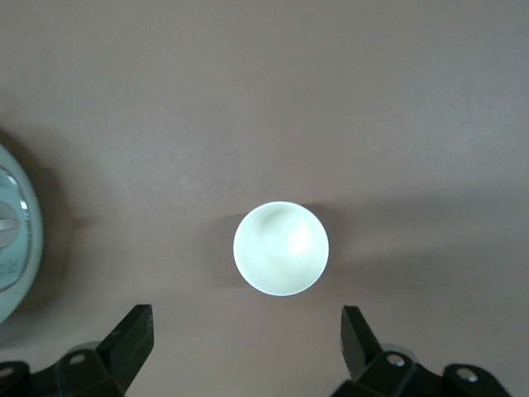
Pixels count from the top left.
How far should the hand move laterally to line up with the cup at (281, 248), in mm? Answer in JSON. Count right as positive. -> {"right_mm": 25}
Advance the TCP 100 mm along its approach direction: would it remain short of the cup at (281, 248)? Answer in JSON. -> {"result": true}
